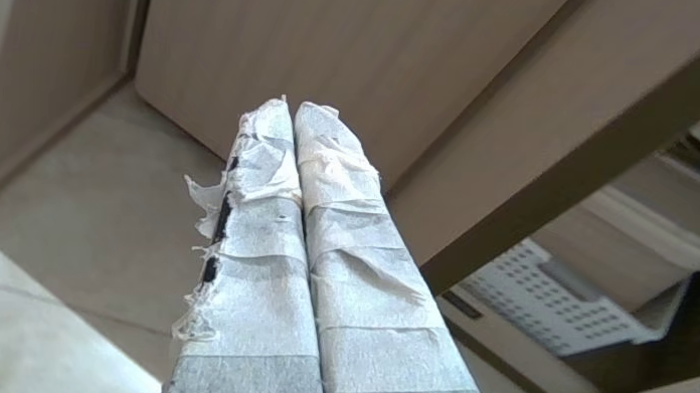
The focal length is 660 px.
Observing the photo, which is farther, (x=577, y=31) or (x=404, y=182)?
(x=404, y=182)

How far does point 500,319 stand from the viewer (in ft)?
3.370

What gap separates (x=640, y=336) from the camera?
918 millimetres

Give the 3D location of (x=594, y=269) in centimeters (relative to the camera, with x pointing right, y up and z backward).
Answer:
(30.4, -9.2, -89.9)

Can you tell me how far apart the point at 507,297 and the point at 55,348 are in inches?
25.39

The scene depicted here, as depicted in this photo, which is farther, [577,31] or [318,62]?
[318,62]

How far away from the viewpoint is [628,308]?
918 mm

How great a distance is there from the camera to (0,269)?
0.864m

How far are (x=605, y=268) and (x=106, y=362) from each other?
66.6 cm

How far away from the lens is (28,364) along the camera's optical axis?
828 mm

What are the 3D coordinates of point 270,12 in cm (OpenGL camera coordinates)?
(-9.8, 22.3, -78.4)

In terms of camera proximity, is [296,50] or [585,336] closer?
[296,50]

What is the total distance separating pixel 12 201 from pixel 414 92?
0.607 metres

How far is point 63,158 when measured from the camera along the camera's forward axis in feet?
3.213

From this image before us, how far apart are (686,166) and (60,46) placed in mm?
816

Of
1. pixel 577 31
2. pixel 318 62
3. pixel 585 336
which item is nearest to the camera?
pixel 577 31

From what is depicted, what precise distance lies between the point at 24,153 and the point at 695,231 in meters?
0.896

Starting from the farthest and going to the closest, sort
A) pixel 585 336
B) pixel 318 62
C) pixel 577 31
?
pixel 585 336 → pixel 318 62 → pixel 577 31

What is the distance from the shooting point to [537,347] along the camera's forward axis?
3.393 feet

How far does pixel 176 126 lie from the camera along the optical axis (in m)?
1.093

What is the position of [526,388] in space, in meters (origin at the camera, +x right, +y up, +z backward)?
(0.272, -0.304, -1.115)

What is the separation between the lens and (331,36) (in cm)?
76.9

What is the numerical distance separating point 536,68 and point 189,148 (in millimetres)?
632
